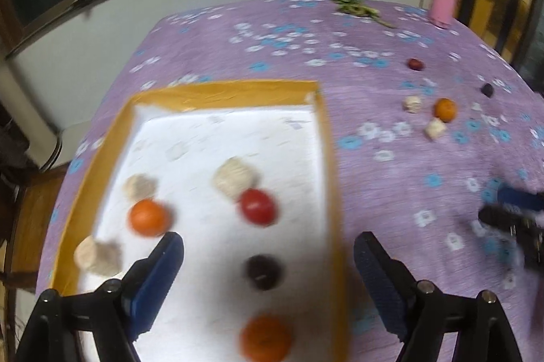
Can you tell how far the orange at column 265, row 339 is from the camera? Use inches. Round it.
5 in

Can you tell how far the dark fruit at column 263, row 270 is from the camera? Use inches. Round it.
6 in

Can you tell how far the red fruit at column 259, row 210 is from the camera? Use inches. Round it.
7 in

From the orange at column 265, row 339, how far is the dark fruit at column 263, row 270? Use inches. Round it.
2 in

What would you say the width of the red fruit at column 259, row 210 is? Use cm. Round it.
3 cm

